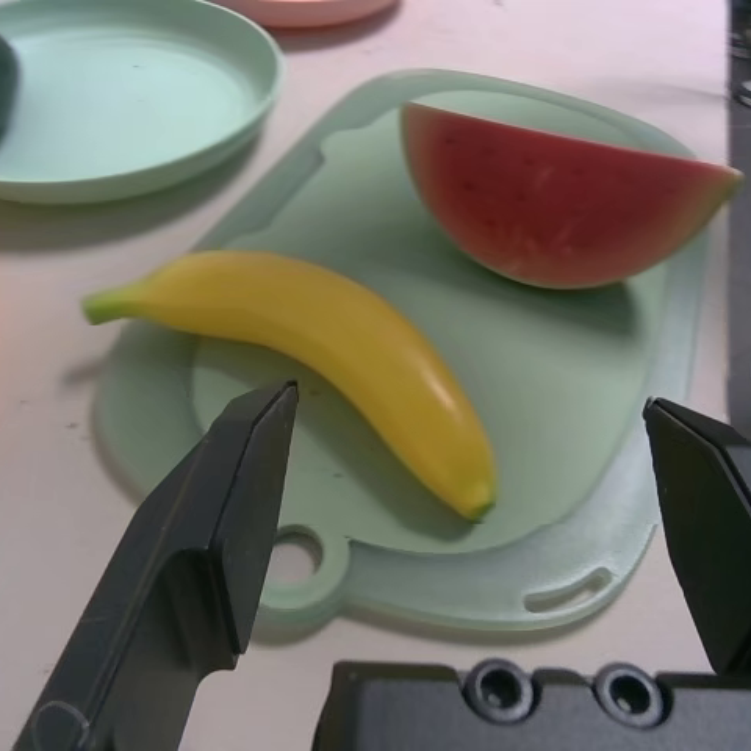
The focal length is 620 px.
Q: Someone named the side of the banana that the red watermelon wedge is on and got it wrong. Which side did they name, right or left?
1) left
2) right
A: 1
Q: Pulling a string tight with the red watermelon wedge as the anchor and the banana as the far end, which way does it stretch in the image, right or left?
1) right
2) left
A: 2
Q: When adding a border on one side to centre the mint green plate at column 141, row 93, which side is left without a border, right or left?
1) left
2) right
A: 2
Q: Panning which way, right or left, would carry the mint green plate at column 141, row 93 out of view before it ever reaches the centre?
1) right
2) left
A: 1
